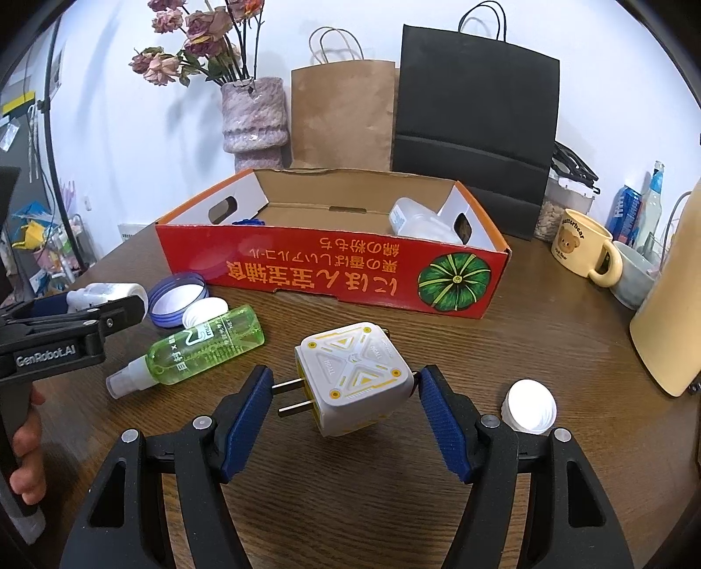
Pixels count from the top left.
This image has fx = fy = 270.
depth to the green spray bottle at pixel x=197, y=348 (metres) ... 0.152
the red cardboard box at pixel x=333, y=272 camera depth (metres) ... 0.212
the green spray bottle at pixel x=197, y=348 distance from the red cardboard box at pixel x=333, y=272 (metres) ... 0.117
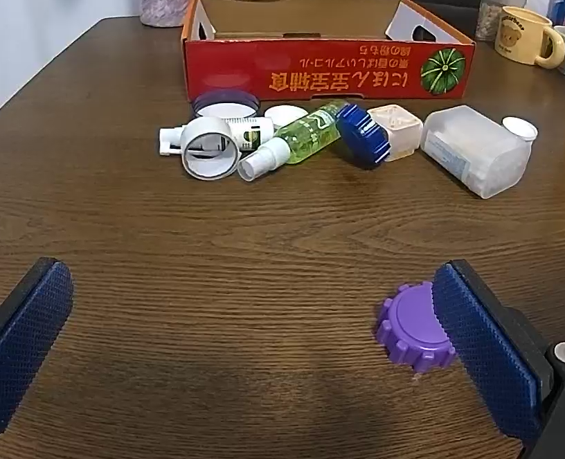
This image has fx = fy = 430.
depth to the blue ribbed lid at pixel x=361, y=134 (metres) ... 0.315
the wooden table at pixel x=185, y=250 camera depth (metres) ... 0.272
the purple ribbed lid at pixel x=413, y=333 distance from the green spray bottle at pixel x=296, y=140 (metres) ... 0.181
